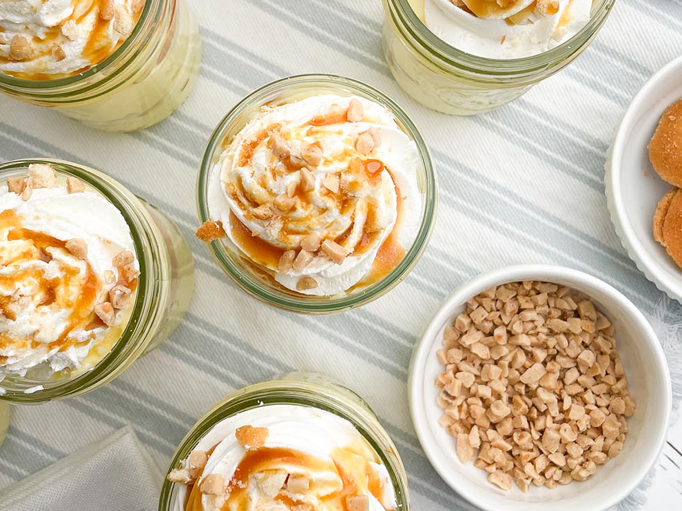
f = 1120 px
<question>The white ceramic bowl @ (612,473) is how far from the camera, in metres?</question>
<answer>0.390 metres.</answer>
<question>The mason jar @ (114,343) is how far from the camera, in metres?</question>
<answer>0.341 metres.</answer>
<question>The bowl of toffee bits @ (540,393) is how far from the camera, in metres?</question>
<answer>0.393 metres.</answer>
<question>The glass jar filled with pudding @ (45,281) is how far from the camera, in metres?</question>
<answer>0.326 metres.</answer>
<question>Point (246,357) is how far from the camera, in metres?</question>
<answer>0.404 metres.</answer>
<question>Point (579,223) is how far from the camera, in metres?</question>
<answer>0.409 metres.</answer>
